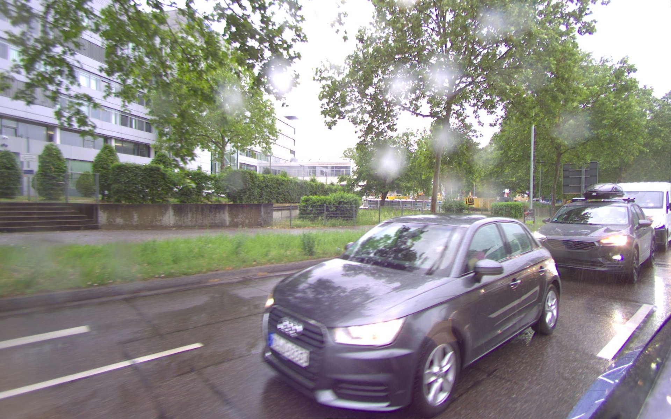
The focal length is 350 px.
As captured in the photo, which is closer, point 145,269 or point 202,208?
point 145,269

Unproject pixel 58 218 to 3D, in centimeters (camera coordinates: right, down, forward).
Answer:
(-1124, 53, 1431)

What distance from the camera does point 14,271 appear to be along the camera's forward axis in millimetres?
5564

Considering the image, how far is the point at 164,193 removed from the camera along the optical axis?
65.2 ft

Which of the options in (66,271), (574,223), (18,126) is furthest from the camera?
(18,126)

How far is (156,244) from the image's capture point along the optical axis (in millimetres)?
9036

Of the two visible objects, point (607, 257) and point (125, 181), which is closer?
point (607, 257)

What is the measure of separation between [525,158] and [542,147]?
1.71 meters

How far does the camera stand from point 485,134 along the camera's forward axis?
58.3 ft

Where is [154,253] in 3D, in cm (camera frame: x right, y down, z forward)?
(-443, 116, 873)

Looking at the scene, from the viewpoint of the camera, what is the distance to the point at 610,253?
6670 mm

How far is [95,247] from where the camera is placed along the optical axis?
358 inches

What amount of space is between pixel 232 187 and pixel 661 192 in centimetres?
1890

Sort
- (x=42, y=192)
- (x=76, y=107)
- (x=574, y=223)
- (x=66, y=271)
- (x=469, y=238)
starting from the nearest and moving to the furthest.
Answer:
(x=469, y=238) < (x=66, y=271) < (x=574, y=223) < (x=76, y=107) < (x=42, y=192)

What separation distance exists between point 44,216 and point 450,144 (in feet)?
61.7

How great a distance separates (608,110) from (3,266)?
28457mm

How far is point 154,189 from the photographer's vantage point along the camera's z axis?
1650cm

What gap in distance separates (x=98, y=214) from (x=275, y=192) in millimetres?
11092

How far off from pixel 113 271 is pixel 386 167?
3034 centimetres

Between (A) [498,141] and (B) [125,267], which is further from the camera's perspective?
(A) [498,141]

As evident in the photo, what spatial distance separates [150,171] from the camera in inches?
636

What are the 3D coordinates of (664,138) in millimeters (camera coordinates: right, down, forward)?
(33698, -6493, 35024)

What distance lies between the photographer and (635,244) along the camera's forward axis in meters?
6.73
